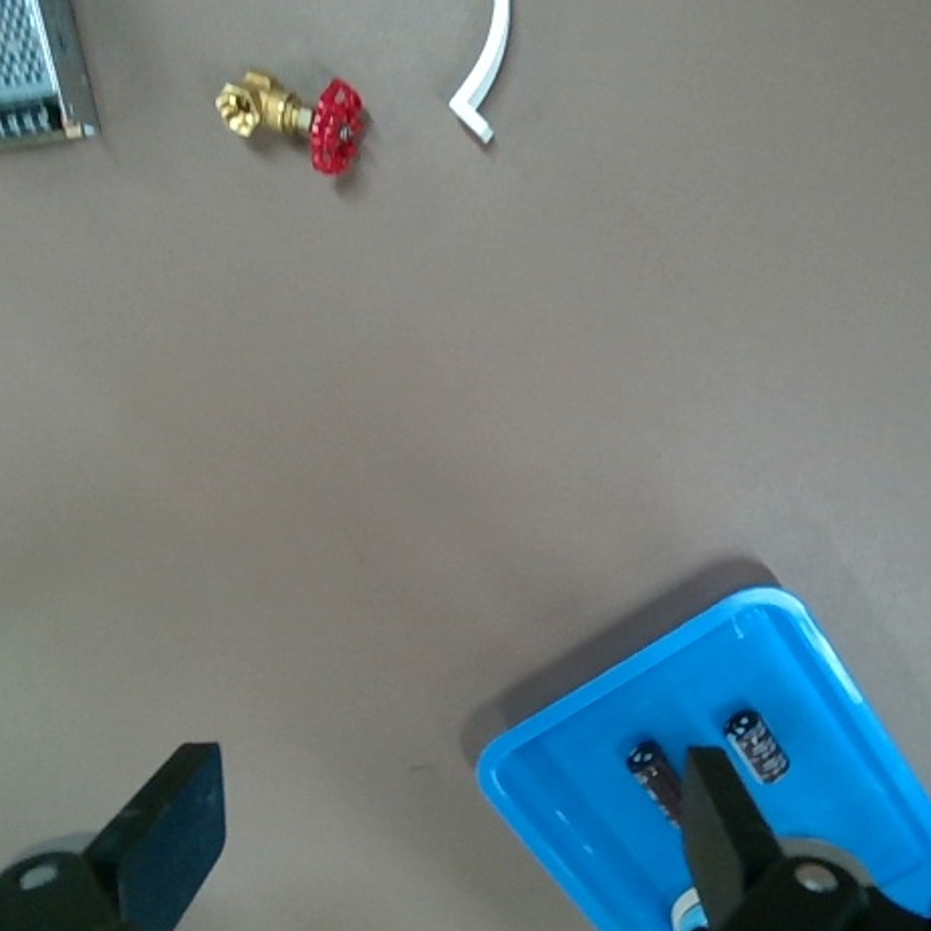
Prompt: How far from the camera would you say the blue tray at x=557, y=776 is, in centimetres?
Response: 60 cm

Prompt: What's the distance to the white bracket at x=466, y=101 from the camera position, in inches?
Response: 18 in

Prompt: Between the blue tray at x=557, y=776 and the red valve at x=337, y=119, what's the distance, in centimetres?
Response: 48 cm

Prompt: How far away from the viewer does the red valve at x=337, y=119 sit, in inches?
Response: 17 in

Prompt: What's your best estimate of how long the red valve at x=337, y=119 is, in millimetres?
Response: 50 mm

